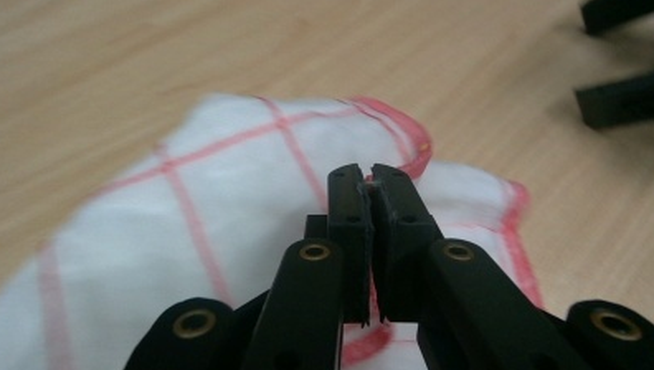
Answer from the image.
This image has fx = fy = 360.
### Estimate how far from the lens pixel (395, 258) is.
7.9 centimetres

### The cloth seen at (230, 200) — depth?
13.4 centimetres

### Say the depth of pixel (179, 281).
12.2 centimetres

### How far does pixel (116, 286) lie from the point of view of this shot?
11.9 centimetres

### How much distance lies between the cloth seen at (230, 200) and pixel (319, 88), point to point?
9.0 centimetres

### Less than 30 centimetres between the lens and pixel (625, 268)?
yes

